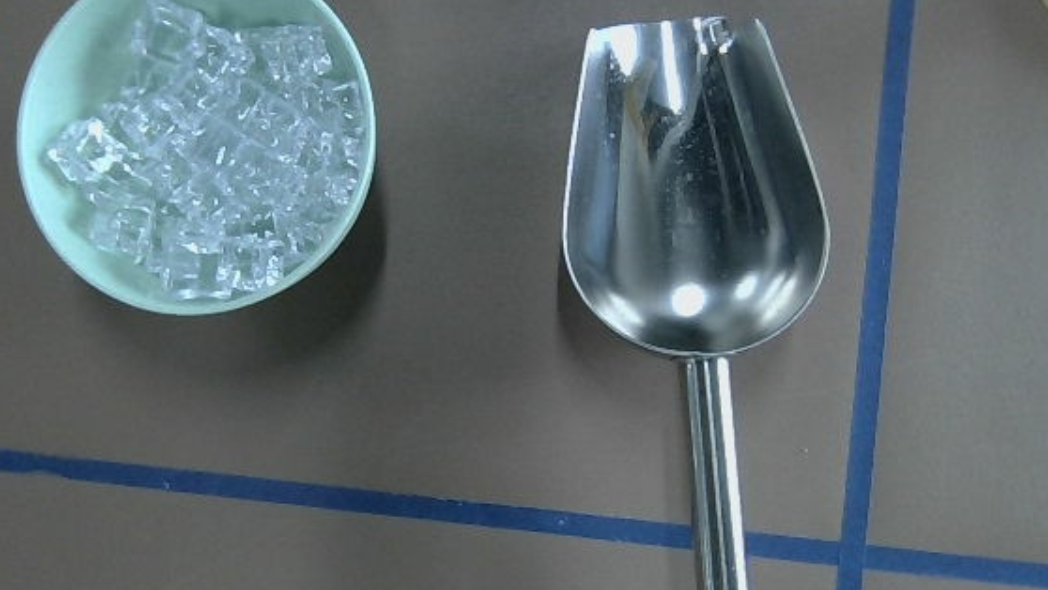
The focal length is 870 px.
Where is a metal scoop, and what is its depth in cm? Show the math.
Position in the image: (695, 218)
Endpoints: (695, 19), (695, 549)
Apparent span = 549 - 19 = 530 px
True span ≈ 21.3 cm
Depth = focal length × true span / apparent span = 870 × 21.3 / 530 = 35.0 cm
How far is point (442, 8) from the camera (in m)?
0.375
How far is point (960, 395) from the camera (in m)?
0.356
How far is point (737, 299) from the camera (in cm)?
33.4
